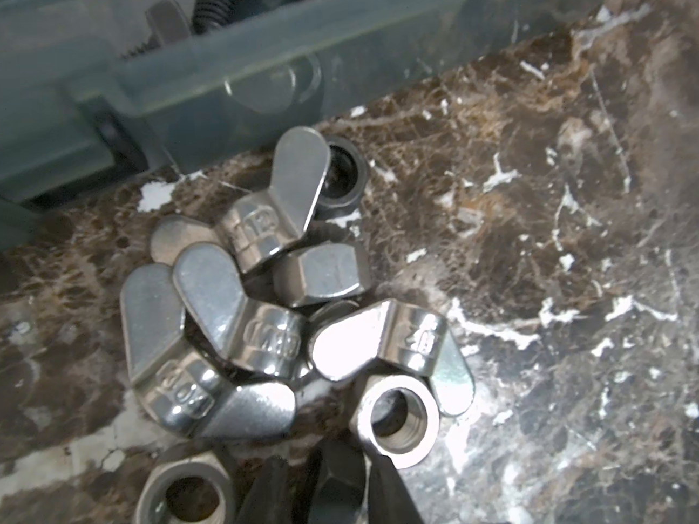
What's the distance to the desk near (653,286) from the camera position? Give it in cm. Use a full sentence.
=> Measured from the camera, the desk near (653,286) is 14.1 cm away.
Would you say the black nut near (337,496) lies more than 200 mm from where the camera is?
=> No.
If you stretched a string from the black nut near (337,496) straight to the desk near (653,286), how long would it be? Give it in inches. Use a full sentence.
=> In the real scene, the black nut near (337,496) and the desk near (653,286) are separated by 5.3 in, point to point.
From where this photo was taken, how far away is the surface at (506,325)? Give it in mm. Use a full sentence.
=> The distance from the camera to the surface at (506,325) is 124 mm.
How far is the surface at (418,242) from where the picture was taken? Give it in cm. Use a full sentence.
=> The estimated depth of the surface at (418,242) from the camera is 12.1 cm.
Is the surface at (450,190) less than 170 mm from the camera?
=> Yes.
